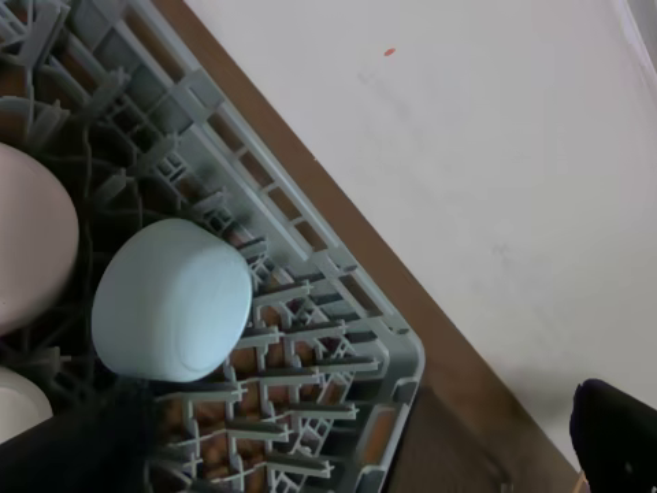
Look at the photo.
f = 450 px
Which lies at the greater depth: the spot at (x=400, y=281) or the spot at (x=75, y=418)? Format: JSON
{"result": "spot at (x=400, y=281)"}
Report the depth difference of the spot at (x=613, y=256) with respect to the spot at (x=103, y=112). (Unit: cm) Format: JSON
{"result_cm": 13.5}
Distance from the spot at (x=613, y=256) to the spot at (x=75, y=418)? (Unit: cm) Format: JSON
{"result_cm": 57.2}
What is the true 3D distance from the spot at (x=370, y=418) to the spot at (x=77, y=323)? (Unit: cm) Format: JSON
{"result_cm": 27.9}
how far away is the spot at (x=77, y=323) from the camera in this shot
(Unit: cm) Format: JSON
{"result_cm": 33.6}
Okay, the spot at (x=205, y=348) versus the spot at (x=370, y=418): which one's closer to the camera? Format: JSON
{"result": "spot at (x=205, y=348)"}
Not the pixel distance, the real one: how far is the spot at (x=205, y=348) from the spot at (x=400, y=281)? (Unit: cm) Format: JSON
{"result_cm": 36.9}
